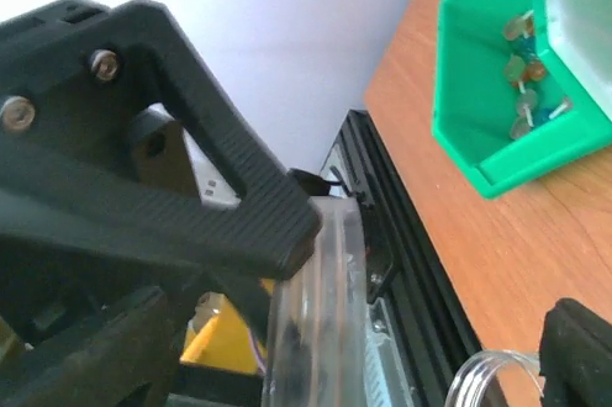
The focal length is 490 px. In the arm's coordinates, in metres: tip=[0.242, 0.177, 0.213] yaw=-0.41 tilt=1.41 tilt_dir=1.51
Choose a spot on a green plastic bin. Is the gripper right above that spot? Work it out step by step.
Green plastic bin: at (475, 114)
Spot straight below the gripper: (362, 320)
Offset right in the picture ~ -0.116 m (measured in the arm's xy plane; from this camera angle, the point appears right of the landing spot)
Offset up in the picture ~ 0.243 m
Picture right, in the arm's axes = (cos(yaw), sin(yaw)) = (cos(-0.41), sin(-0.41)) = (0.917, -0.399)
Picture up, in the arm's axes = (-sin(yaw), cos(yaw)) = (0.399, 0.917)
Move = offset right * picture right + offset up * picture up = -0.116 * (0.917, -0.399) + 0.243 * (0.399, 0.917) = (-0.009, 0.269) m
Target = tip + move = (0.242, 0.177) + (-0.009, 0.269) = (0.233, 0.446) m
Length of the move = sqrt((-0.009)**2 + 0.269**2) = 0.269 m
Lined up (within 0.02 m)? 0.269 >= 0.02, so no
